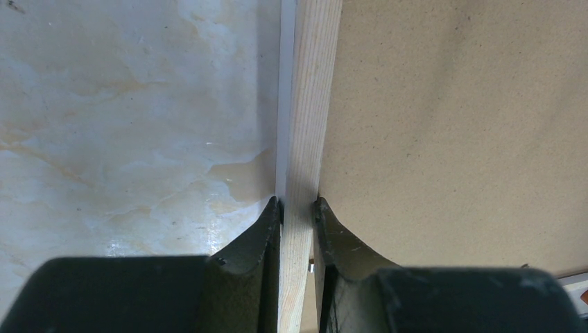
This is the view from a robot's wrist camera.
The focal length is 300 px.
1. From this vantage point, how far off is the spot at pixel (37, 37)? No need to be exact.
The camera is separated from the spot at pixel (37, 37) by 9 centimeters.
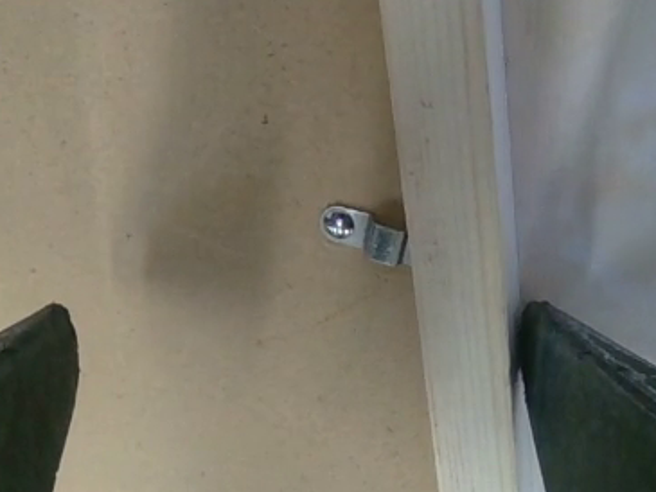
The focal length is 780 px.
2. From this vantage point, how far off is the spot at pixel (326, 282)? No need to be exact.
The camera is separated from the spot at pixel (326, 282) by 16 centimeters.
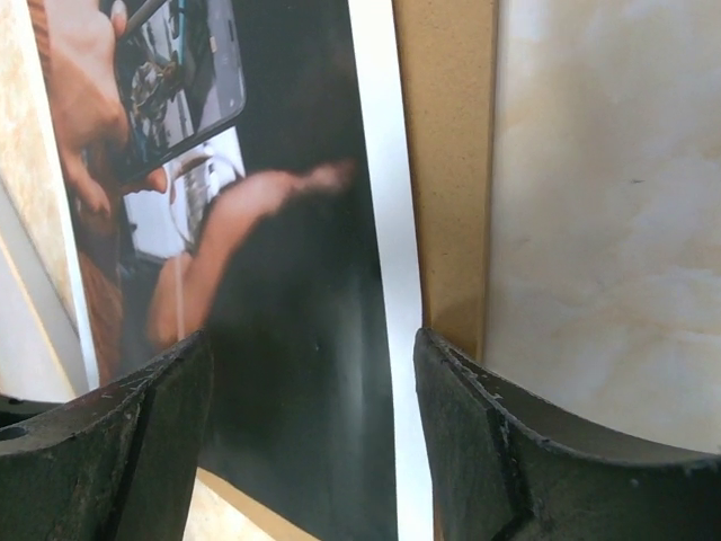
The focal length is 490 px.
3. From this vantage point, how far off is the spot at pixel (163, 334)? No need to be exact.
The camera is separated from the spot at pixel (163, 334) by 27 centimeters.
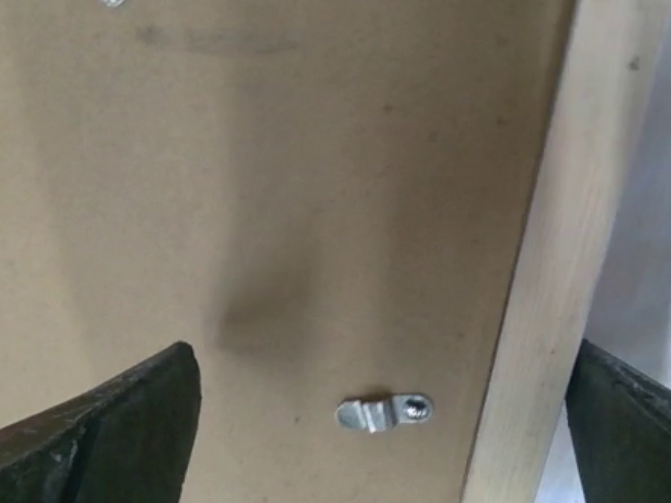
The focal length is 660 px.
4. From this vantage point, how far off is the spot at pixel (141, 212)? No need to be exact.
The camera is separated from the spot at pixel (141, 212) by 16 centimeters.
